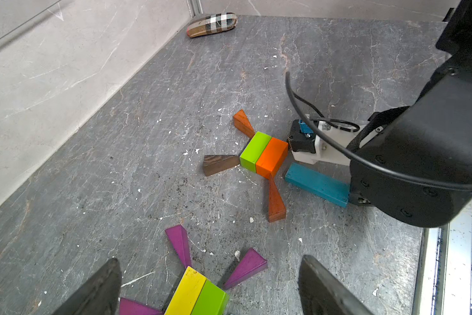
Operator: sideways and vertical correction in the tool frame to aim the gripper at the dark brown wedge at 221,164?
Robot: 2.0 cm right, 10.5 cm down
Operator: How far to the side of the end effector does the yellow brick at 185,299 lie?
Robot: 3.0 cm left
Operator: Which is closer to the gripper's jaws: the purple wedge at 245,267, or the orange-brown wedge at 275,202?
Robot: the purple wedge
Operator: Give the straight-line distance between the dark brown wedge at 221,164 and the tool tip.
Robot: ~28.4 cm
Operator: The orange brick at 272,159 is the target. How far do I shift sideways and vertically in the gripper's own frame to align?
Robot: 10.2 cm right, 8.2 cm down
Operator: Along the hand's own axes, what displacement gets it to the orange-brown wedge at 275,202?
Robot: 9.3 cm right, 11.4 cm down, 17.9 cm forward
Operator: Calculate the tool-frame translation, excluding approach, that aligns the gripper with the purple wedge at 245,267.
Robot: 4.5 cm right, 15.8 cm down
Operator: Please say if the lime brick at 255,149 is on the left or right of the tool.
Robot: right
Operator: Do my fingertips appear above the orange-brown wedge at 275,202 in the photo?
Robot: no
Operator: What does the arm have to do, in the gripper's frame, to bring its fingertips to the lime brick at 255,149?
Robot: 7.8 cm right, 7.8 cm down, 26.4 cm forward
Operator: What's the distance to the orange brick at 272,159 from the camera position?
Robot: ~34.7 cm
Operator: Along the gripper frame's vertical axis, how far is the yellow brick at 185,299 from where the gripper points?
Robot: 18.8 cm down
